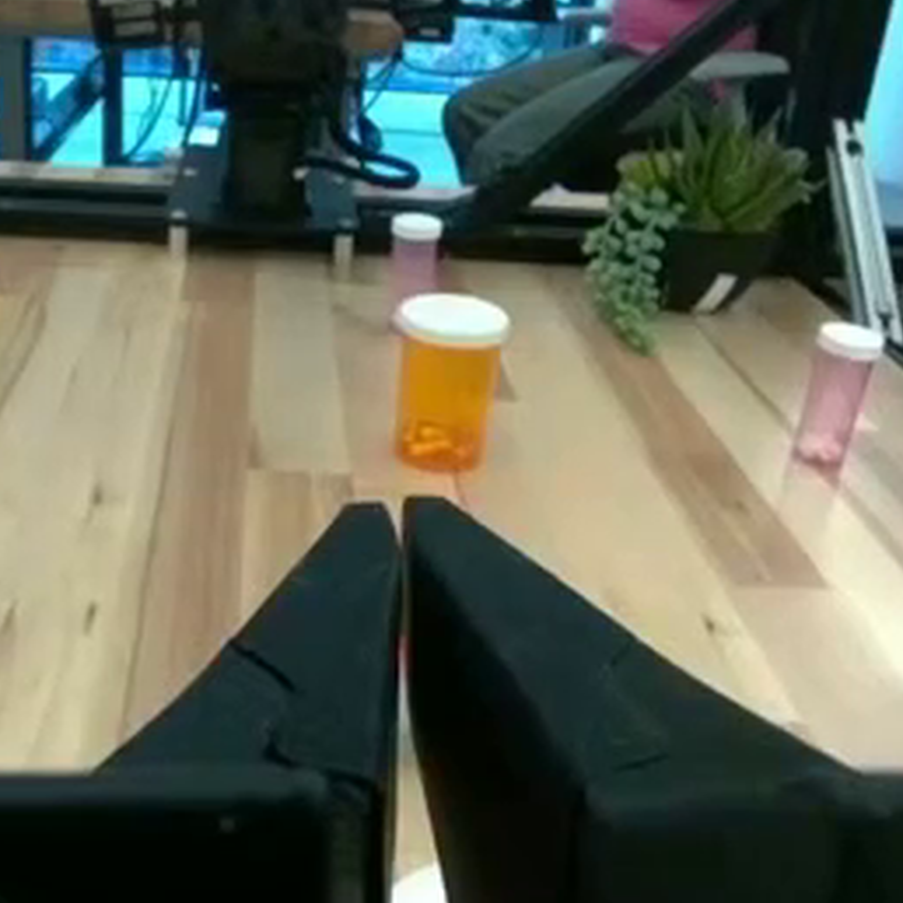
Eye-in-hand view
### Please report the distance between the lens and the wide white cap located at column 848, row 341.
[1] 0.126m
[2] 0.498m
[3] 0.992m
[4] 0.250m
2

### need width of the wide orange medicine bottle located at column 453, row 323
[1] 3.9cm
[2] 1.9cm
1

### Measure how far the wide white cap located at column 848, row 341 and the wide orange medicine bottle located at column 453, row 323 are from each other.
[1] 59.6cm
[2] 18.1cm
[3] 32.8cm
2

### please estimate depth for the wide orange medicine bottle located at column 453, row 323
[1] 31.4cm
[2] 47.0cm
2

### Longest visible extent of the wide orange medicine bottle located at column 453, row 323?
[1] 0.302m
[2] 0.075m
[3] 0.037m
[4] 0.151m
2

